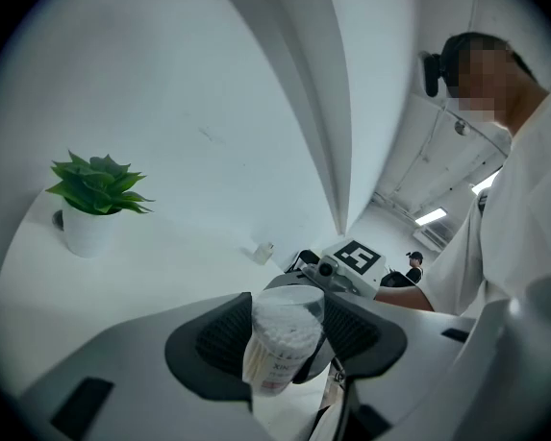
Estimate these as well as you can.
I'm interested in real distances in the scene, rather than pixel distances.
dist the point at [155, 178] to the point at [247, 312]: 40.1 centimetres.
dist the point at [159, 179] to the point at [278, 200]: 56.3 centimetres.
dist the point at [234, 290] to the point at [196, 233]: 23.1 centimetres.
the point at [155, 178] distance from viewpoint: 31.3 centimetres.
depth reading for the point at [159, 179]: 32.2 centimetres.
